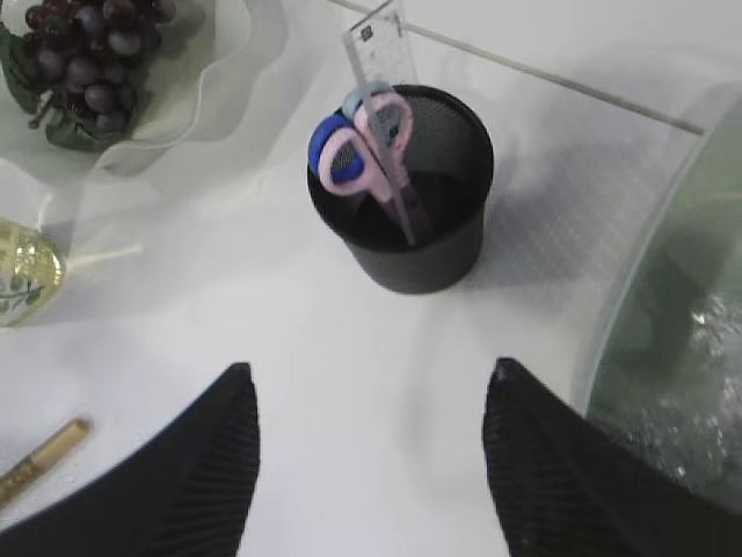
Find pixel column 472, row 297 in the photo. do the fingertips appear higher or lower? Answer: lower
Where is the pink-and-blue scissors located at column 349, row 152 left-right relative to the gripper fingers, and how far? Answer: 0.5 centimetres left
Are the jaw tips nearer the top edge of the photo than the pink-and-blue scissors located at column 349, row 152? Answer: no
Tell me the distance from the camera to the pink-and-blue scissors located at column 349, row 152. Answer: approx. 25.3 centimetres
